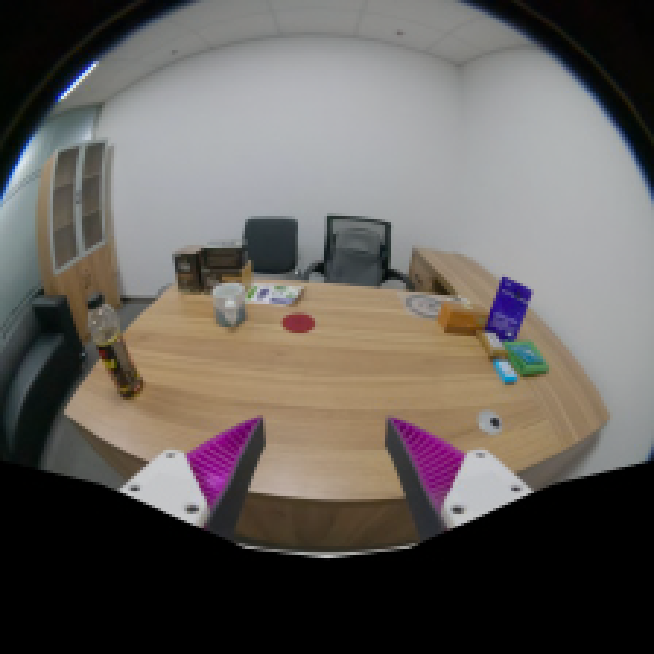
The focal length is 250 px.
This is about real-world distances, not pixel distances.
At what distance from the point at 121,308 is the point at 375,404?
2744 mm

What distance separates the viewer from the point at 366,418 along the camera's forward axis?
0.447 m

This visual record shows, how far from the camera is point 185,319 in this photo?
66.7cm

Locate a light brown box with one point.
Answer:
[456, 310]

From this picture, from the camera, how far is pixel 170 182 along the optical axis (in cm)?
157.5

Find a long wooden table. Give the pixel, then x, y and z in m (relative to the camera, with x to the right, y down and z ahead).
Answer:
(322, 395), at (-0.012, 0.137, 0.487)

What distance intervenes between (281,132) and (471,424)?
2012 mm

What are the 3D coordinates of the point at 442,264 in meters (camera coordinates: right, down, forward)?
(0.662, -0.358, 1.355)

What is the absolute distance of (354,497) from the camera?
0.313 m

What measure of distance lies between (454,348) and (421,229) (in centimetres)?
148.9

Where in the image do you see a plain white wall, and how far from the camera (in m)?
(264, 132), 1.438 m

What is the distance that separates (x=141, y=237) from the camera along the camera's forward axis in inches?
71.12

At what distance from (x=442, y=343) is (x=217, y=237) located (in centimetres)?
188.6

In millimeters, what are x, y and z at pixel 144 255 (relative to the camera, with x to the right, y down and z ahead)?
(-1765, -672, 1897)

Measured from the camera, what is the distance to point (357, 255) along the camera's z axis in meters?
1.464

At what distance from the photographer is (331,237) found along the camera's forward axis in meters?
1.545

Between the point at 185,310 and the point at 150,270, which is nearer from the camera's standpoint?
the point at 185,310

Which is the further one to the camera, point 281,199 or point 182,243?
point 182,243

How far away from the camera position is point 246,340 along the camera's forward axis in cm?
61.7

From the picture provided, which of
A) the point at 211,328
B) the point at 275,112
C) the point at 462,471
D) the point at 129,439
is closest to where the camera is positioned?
the point at 462,471

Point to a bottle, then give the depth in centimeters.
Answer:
(121, 348), 36.3 centimeters
